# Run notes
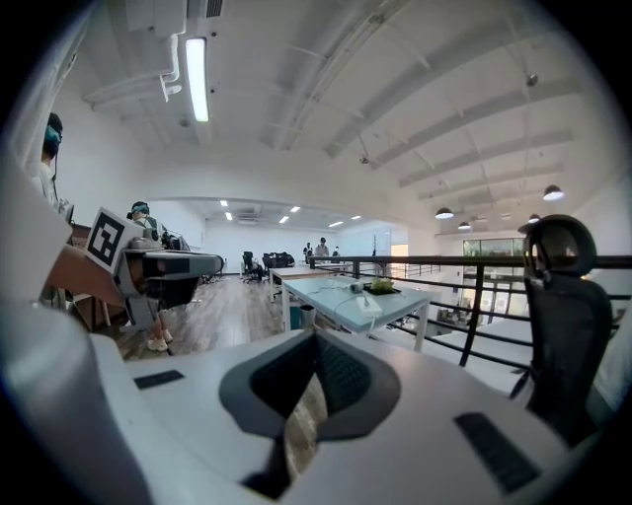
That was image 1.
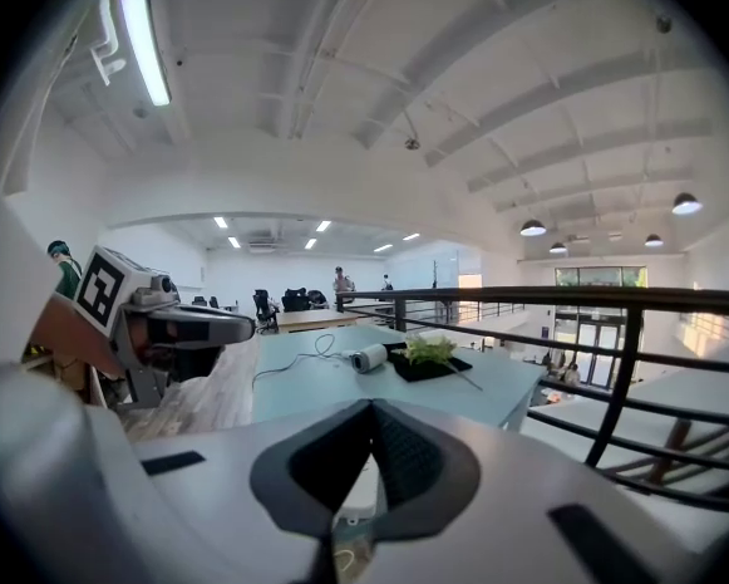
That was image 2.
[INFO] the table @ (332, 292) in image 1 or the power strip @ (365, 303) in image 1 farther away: table
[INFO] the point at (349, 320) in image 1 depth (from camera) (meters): 0.62
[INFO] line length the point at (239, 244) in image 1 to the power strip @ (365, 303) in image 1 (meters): 6.38
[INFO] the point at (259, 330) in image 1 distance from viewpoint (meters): 1.84
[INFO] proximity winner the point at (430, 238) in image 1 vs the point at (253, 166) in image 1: point at (253, 166) in image 1
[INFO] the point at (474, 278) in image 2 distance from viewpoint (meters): 5.09
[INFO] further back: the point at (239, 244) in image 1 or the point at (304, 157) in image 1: point at (239, 244) in image 1
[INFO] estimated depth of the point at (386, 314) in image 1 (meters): 0.65
